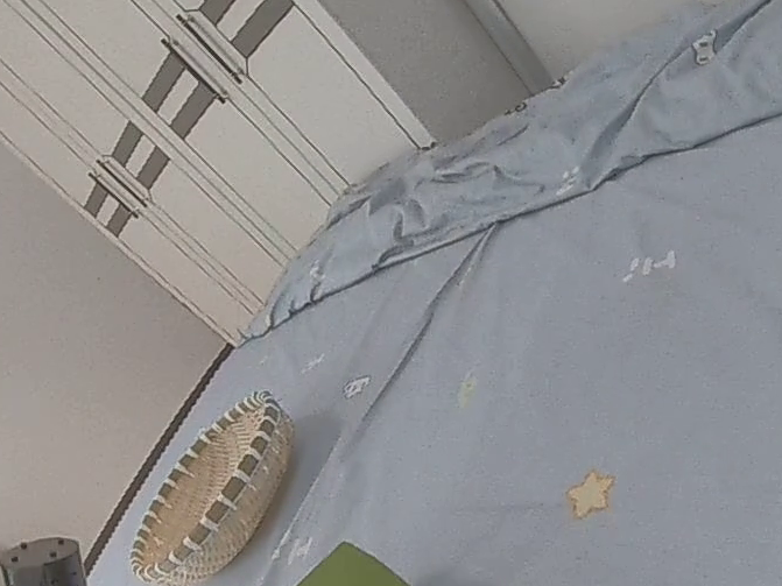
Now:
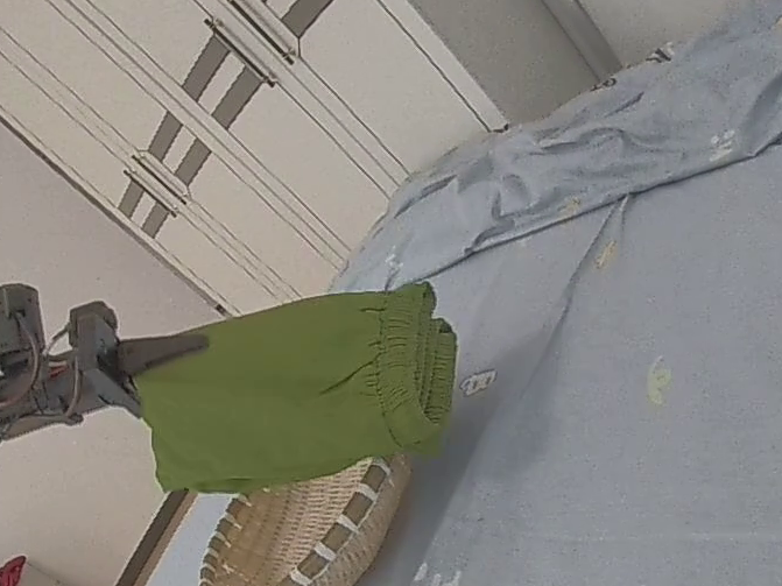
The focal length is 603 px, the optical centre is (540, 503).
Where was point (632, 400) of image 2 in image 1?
[445, 403]
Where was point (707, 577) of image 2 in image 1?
[454, 537]
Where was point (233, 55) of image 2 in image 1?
[188, 72]
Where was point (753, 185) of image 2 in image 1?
[580, 218]
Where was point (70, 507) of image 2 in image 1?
[31, 496]
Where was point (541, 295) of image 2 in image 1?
[414, 311]
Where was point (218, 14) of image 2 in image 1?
[173, 34]
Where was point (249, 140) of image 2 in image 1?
[204, 150]
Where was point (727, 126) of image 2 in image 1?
[574, 163]
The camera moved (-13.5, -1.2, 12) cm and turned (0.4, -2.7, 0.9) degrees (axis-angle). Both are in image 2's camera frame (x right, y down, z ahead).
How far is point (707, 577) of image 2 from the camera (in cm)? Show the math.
In image 1: (454, 537)
Lens distortion: small
Without the rotation = (454, 537) rotated by (-0.4, 2.7, -0.9) degrees = (483, 542)
Parallax in x = 483 − 707 = -224 px
Pixels from centre = 483 − 540 = -57 px
Depth = (focal length × move right − pixels from centre × move ahead) / parallax = (603 × (-13.5) − (-57) × 12) / (-224) = (-8140.5 − (-684)) / (-224) = -7456.5 / (-224) = 33.3 cm
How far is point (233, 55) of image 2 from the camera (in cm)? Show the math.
In image 1: (188, 72)
Lens distortion: too large to triangulate
Estimated depth ≈ 120.2 cm
